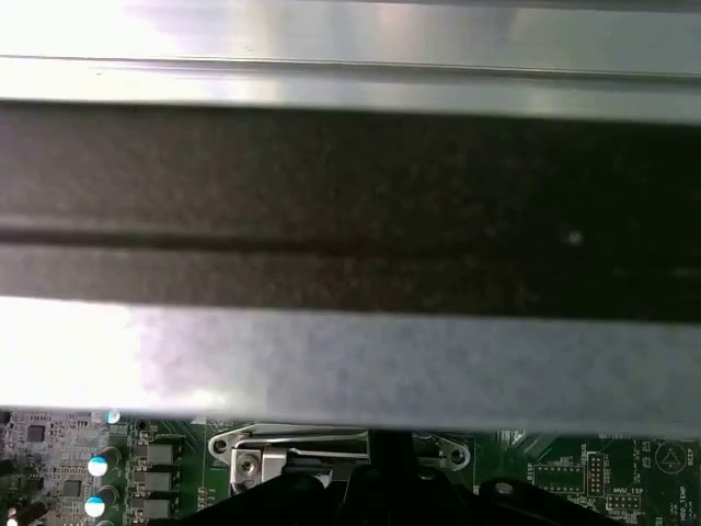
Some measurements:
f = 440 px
[INFO] the surface at (330,89) depth from viewpoint: 20.5 centimetres
[INFO] the surface at (278,75) depth: 20.6 centimetres
[INFO] range to the surface at (137,438): 17.2 centimetres
[INFO] the surface at (474,58) or the surface at (54,418) nearer camera: the surface at (54,418)
[INFO] depth diff the surface at (302,432) - the surface at (369,470): 2.6 centimetres
[INFO] est. distance the surface at (330,89) to the surface at (54,418): 18.5 centimetres
[INFO] distance between the surface at (278,75) and the surface at (302,432): 16.2 centimetres
